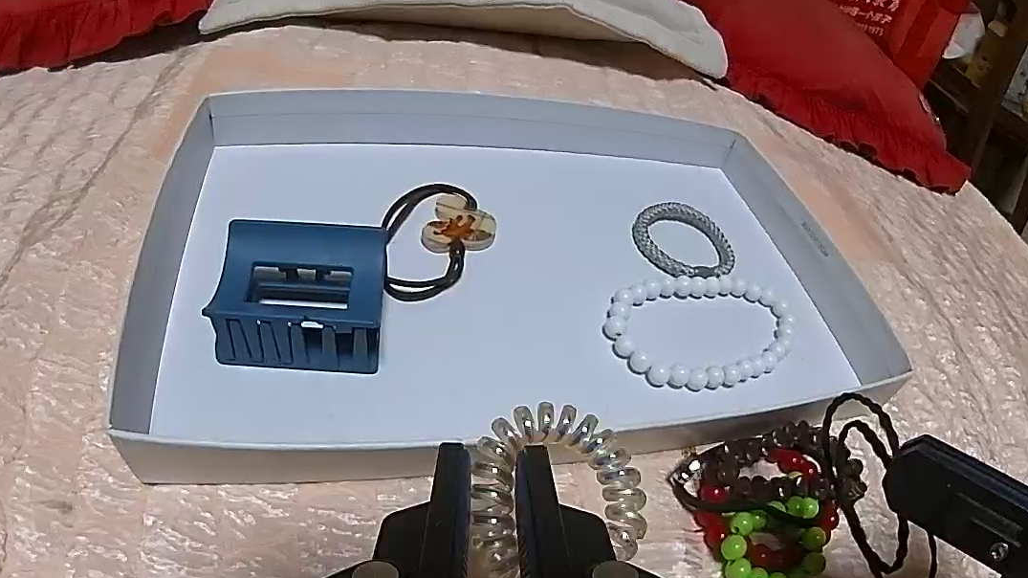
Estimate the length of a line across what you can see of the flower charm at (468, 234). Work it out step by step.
Actual span ≈ 2.9 cm
Edge pixels: (435, 219), (490, 245)
Apparent span = √((490 − 435)² + (245 − 219)²) = 61 px
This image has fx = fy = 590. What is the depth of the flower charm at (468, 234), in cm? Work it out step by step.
Distance from the camera = focal length × actual span / apparent span = 590 × 2.9 / 61 = 28.0 cm
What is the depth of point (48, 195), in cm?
25.3
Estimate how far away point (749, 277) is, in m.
0.305
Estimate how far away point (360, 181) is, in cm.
29.5
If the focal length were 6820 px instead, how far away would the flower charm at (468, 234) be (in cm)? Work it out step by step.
Distance from the camera = focal length × actual span / apparent span = 6820 × 2.9 / 61 = 324.2 cm
